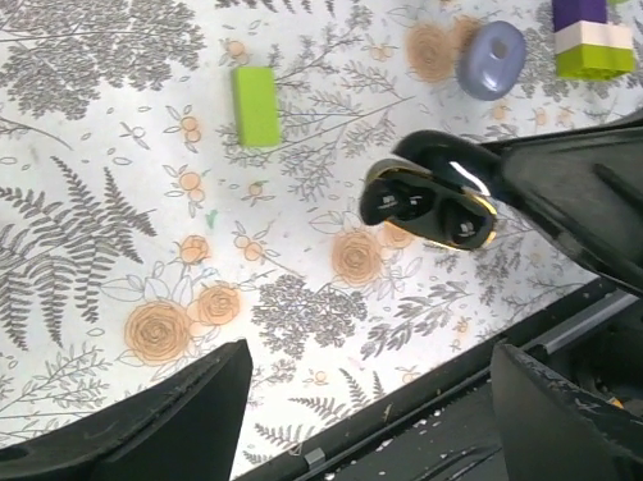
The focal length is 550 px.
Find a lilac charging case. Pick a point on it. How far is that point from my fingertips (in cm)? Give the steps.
Where the fingertips would meet: at (368, 354), depth ≈ 14.9 cm
Lilac charging case: at (492, 62), depth ≈ 43.0 cm
Ahead = object depth - fingertip depth = 43.0 - 14.9 = 28.1 cm
Right of the fingertips ≈ 9.3 cm
Down from the fingertips ≈ -19.3 cm
Straight-line distance = sqrt(ahead^2 + right^2 + down^2) = sqrt(28.1^2 + 9.3^2 + (-19.3)^2) = 35.3 cm
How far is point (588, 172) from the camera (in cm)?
19.3
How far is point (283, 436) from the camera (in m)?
0.389
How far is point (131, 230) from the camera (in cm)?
34.0
